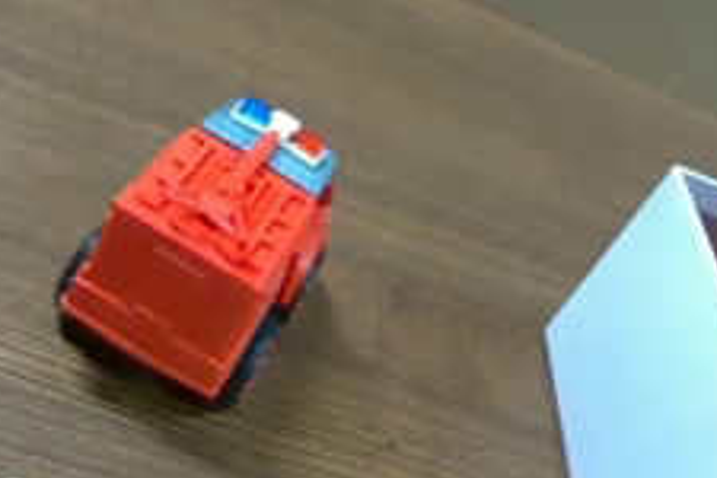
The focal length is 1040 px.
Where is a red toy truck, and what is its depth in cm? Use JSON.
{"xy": [189, 272], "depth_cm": 27.0}
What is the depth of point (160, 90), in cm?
42.8
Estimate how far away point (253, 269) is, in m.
0.271
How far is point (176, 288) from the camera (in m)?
0.274
